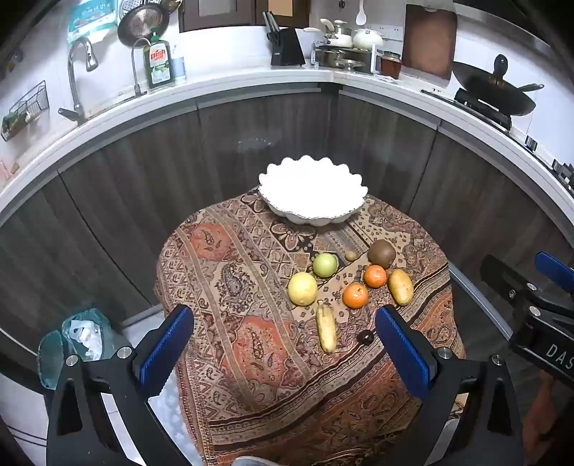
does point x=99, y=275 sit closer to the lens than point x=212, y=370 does no
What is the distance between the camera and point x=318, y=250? 49.1 centimetres.
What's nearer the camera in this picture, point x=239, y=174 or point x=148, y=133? Closer: point x=148, y=133
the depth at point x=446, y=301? The camera is 37.6 centimetres from point x=446, y=301.
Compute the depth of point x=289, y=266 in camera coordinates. 46.0 centimetres, roughly.
